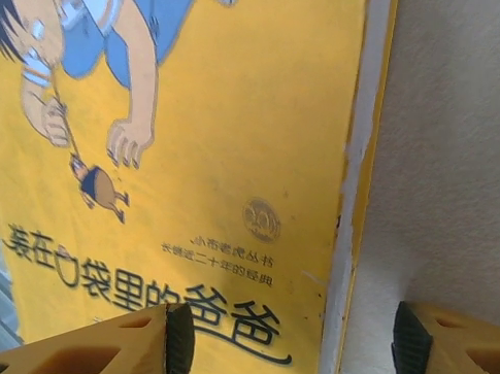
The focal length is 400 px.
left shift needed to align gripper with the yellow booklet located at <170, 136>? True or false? true
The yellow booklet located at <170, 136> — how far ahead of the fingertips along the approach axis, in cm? 1.4
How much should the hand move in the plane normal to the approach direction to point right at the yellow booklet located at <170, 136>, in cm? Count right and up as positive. -2.8, 4.3
